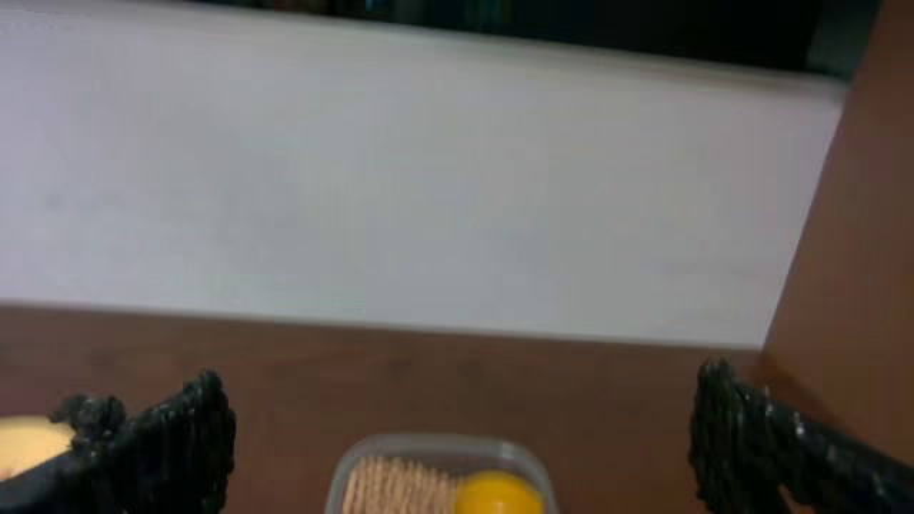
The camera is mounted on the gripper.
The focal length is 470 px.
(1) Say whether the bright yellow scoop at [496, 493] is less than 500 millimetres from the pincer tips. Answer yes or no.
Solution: yes
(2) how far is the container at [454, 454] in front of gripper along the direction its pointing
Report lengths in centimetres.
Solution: 20.0 centimetres
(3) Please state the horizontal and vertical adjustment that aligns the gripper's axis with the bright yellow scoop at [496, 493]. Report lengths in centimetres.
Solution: 3.2 centimetres to the right, then 23.5 centimetres down
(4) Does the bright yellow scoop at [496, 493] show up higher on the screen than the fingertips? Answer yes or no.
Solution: no
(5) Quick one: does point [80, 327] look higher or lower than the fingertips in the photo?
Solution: higher
